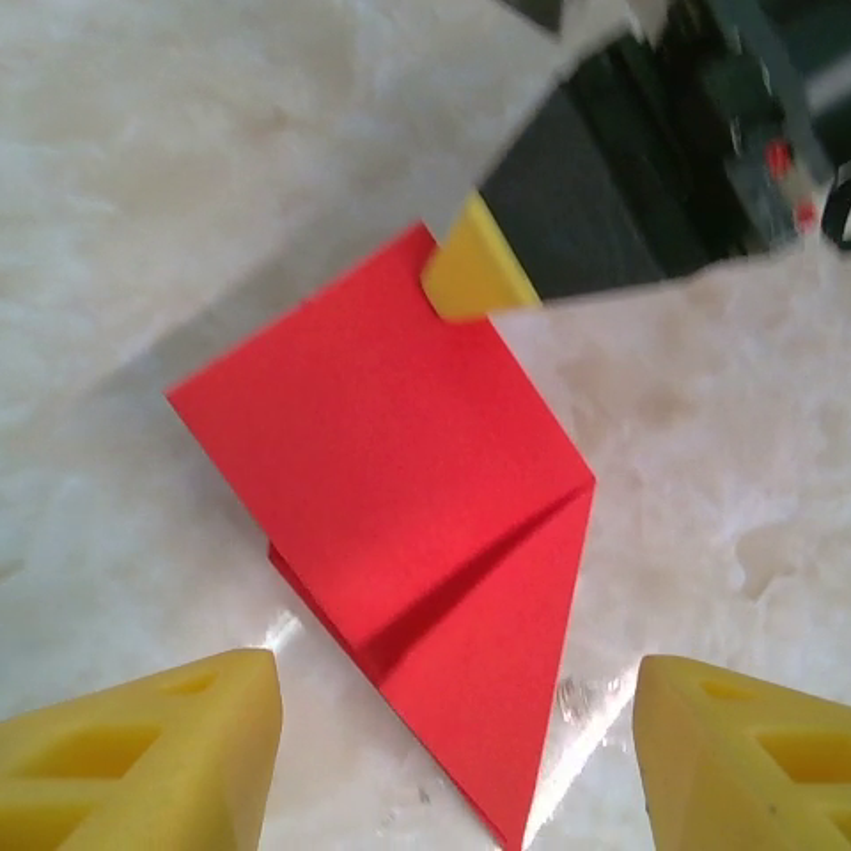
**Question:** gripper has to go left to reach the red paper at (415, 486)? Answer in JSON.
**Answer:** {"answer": true}

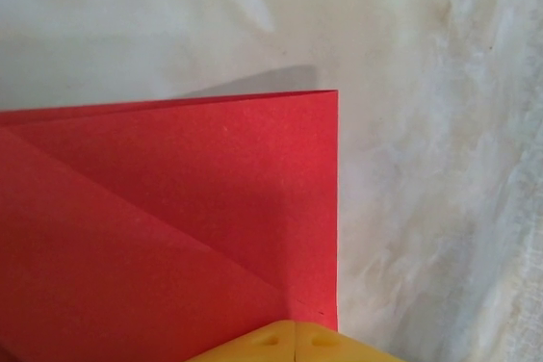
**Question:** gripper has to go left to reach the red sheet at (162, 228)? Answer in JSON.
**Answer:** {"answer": true}

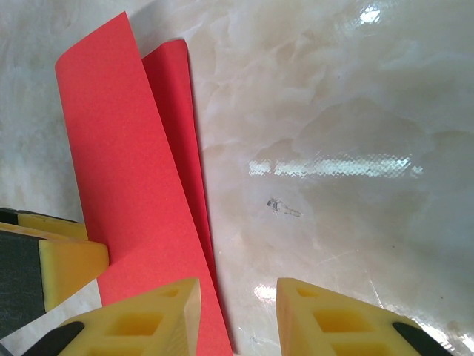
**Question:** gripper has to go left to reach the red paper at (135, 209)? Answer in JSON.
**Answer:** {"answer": true}

